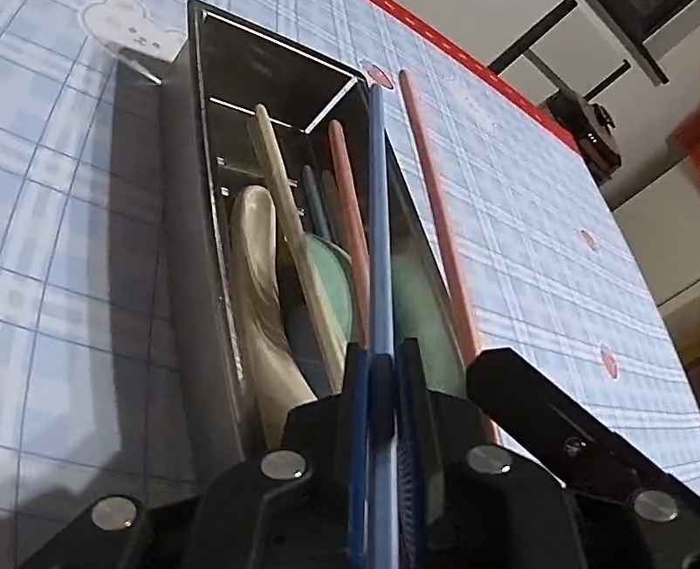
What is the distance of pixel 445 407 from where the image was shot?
3.85 inches

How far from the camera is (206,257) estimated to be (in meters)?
0.14

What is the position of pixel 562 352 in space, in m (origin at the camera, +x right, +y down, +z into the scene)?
(0.137, 0.046, 0.328)

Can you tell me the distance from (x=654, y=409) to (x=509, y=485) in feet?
1.29

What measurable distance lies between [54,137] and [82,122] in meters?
0.01

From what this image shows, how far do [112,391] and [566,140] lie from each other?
654mm

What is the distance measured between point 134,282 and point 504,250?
0.829 feet

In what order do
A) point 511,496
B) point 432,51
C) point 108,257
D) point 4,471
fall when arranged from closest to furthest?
point 511,496
point 4,471
point 108,257
point 432,51

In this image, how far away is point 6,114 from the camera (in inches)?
6.06

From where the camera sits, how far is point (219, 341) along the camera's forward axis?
0.13 m

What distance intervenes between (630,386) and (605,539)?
14.20 inches

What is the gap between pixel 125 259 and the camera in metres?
0.16

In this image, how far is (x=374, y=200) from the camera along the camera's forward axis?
16.3 cm

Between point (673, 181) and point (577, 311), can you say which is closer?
point (577, 311)

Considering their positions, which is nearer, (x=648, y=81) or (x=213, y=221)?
(x=213, y=221)

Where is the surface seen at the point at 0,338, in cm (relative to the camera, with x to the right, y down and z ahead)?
(-9.5, 1.7, 12.4)

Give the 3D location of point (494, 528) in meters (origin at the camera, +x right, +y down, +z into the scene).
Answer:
(0.021, 0.036, 0.072)

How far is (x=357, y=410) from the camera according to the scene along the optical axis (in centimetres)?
10.0

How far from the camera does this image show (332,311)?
165 mm

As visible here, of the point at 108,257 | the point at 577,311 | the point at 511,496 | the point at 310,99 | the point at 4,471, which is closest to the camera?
the point at 511,496

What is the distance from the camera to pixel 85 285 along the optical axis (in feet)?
0.49

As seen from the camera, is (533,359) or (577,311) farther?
(577,311)

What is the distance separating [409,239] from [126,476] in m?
0.13
